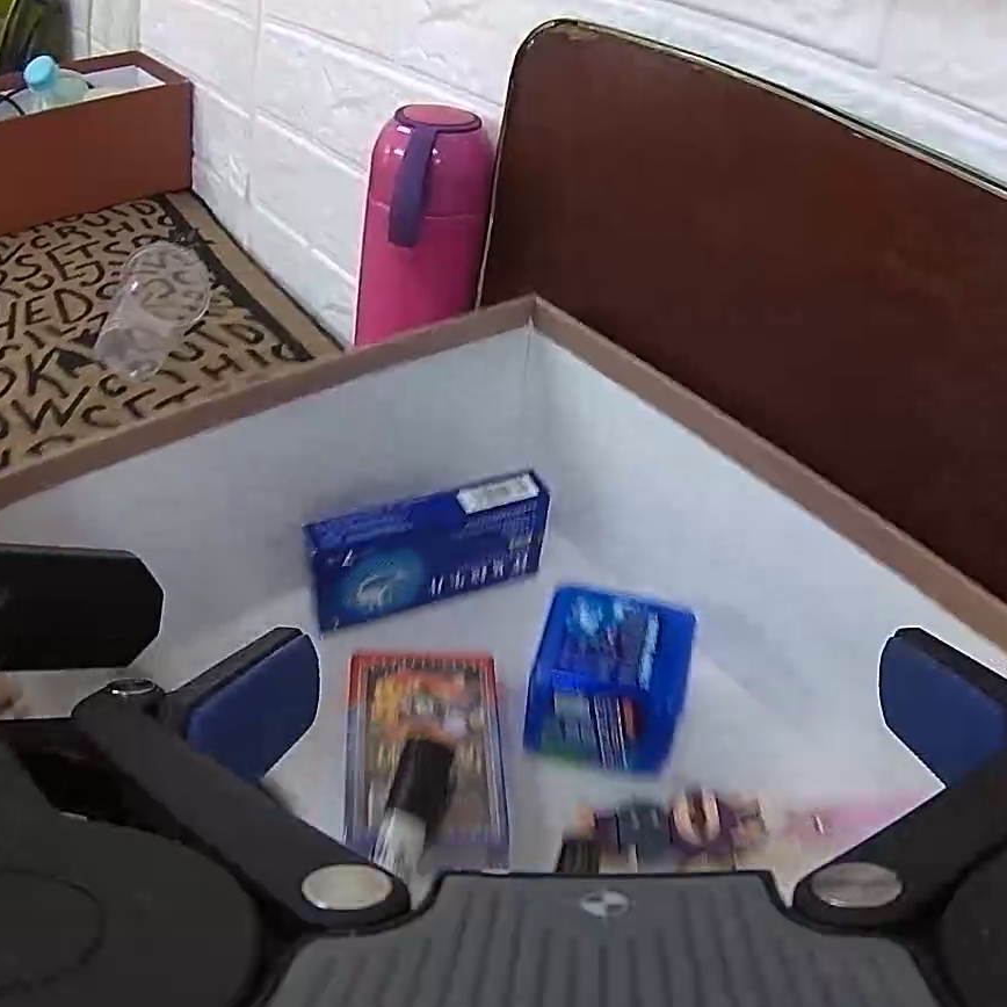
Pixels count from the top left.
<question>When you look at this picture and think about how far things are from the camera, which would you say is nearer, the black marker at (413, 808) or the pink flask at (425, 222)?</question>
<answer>The black marker.</answer>
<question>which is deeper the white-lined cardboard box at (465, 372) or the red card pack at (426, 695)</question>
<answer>The white-lined cardboard box.</answer>
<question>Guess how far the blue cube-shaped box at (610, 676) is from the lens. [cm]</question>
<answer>~30.6 centimetres.</answer>
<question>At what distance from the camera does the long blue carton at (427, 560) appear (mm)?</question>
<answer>~368 millimetres.</answer>
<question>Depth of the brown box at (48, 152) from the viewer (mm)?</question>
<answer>~612 millimetres.</answer>
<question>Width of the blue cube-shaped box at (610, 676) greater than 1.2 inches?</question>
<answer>Yes.</answer>
